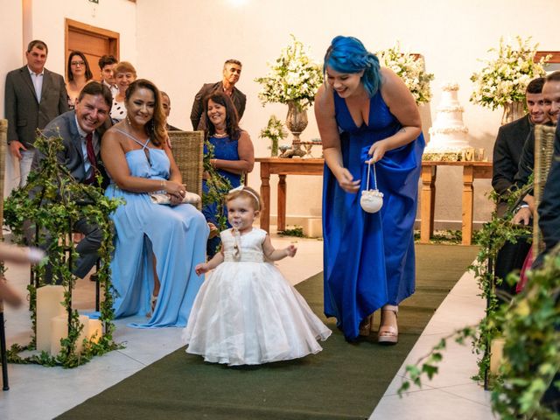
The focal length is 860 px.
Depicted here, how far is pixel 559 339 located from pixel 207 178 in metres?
4.90

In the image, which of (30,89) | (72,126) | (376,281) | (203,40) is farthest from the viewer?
(203,40)

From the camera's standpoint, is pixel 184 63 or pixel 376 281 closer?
pixel 376 281

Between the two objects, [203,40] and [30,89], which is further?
[203,40]

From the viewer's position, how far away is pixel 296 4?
10320mm

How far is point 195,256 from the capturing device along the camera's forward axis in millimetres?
4816

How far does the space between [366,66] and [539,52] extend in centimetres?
617

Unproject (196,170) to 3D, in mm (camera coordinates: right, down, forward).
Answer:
(-533, -254, 5480)

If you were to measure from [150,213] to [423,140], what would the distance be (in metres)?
1.54

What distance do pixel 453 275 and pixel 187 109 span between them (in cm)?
522

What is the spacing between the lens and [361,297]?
420 centimetres

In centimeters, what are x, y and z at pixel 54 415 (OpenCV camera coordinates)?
(-79, 72, 302)

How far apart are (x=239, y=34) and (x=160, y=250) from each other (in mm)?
6343

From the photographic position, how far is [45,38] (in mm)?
9125

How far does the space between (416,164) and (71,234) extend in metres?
1.72

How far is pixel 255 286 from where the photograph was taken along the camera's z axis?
3.69 meters

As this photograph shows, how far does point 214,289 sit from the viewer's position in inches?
147

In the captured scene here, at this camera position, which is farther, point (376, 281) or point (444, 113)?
point (444, 113)

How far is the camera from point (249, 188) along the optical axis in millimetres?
3934

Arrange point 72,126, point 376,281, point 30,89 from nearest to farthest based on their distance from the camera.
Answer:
point 376,281, point 72,126, point 30,89

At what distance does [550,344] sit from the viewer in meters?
1.06

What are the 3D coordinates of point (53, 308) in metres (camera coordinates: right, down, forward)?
(-1.05, 0.46, 3.98)

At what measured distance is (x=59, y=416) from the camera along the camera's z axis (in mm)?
2988
